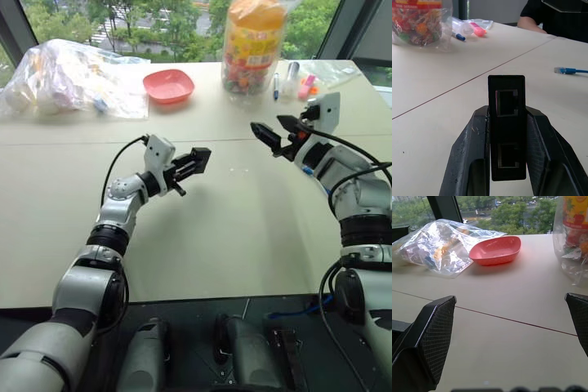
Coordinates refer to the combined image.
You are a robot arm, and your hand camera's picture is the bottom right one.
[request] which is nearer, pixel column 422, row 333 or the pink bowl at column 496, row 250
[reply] pixel column 422, row 333
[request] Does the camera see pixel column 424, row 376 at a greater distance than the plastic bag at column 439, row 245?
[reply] Nope.
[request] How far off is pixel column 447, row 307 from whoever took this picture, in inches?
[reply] 3.4
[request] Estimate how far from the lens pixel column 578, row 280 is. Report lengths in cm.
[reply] 30.3
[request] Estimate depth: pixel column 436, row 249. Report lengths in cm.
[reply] 53.2
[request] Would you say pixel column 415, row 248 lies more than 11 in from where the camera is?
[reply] Yep.
